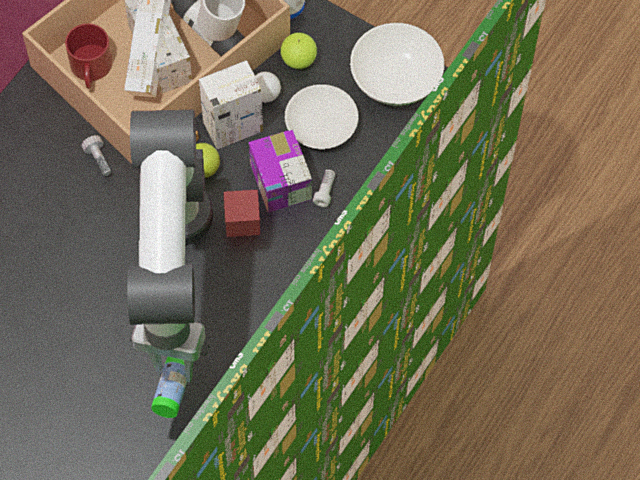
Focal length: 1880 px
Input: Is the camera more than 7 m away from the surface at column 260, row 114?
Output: Nope
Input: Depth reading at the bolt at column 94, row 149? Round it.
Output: 3.5 m
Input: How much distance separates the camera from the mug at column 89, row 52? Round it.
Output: 3.6 m
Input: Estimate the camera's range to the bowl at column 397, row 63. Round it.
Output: 3.6 m
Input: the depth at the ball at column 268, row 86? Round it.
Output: 3.5 m
